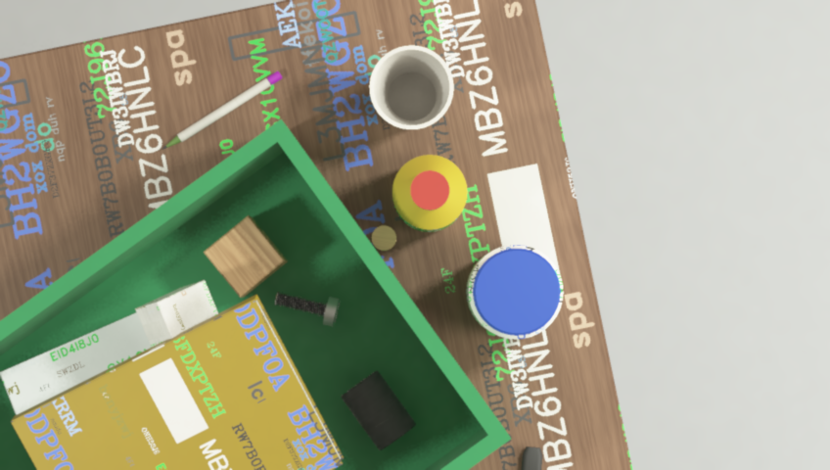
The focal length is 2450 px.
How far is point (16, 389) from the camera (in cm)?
195.1
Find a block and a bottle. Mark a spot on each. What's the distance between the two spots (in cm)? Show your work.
Block: pixel (245, 257), depth ≈ 193.9 cm
Bottle: pixel (429, 193), depth ≈ 186.8 cm
Gap across the image ≈ 15.3 cm
Depth gap = 193.9 - 186.8 = 7.1 cm
Straight-line distance = sqrt(gap across the image^2 + depth gap^2) = sqrt(15.3^2 + 7.1^2) = 16.9 cm
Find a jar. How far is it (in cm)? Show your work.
Position in the image: (515, 292)
Opposite edges: (467, 291), (562, 291)
Apparent span = 562 - 467 = 95 px
True span ≈ 7.4 cm
Distance = focal length * true span / apparent span = 2450 * 7.4 / 95 = 190.8 cm
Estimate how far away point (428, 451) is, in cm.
198.1
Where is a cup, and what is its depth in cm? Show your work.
Position in the image: (411, 87)
Opposite edges: (370, 87), (452, 87)
Apparent span = 452 - 370 = 82 px
True span ≈ 6.4 cm
Distance = focal length * true span / apparent span = 2450 * 6.4 / 82 = 191.2 cm
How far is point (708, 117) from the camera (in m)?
2.840
